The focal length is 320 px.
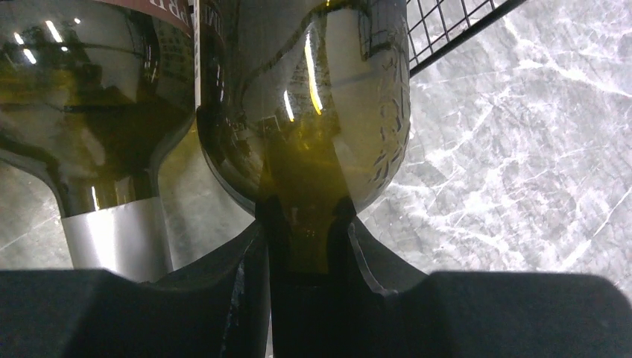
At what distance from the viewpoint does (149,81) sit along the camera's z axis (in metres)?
0.100

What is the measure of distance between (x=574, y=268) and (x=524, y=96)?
0.432ft

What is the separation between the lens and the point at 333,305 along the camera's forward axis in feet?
0.367

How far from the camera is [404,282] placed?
0.071 m

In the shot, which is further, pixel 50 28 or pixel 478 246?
pixel 478 246

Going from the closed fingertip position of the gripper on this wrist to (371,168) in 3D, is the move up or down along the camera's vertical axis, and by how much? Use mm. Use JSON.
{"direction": "up", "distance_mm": 22}

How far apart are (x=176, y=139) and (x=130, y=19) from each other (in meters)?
0.039

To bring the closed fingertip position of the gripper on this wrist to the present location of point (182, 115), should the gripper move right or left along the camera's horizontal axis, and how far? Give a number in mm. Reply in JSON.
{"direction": "left", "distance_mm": 42}

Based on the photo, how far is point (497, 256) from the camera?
0.217m

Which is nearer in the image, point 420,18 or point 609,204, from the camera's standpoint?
point 420,18

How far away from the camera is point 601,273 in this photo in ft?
0.798

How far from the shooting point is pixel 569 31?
246 mm

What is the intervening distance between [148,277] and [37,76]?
0.067m

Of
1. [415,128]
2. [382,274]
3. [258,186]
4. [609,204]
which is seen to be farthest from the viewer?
[609,204]

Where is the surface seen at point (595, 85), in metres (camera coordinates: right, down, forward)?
(0.215, -0.072, 0.251)

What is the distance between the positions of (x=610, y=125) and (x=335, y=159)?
275 mm

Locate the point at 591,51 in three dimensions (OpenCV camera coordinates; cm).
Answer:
(21.2, -9.9, 25.2)

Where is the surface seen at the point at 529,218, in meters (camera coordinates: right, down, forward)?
(0.147, 0.029, 0.226)

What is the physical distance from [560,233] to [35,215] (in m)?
0.319

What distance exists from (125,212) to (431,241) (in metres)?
0.168

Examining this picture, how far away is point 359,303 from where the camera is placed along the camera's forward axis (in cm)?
8.2

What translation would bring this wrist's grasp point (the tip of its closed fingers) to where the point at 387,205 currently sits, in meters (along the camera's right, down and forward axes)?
(0.045, -0.002, 0.047)

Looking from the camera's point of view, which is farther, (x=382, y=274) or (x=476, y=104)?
(x=476, y=104)

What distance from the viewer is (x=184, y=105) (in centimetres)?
11.1

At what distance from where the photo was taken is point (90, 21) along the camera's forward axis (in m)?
0.089

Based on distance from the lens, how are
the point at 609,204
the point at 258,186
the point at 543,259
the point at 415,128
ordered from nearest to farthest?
1. the point at 258,186
2. the point at 415,128
3. the point at 543,259
4. the point at 609,204

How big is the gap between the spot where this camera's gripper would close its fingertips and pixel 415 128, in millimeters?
98
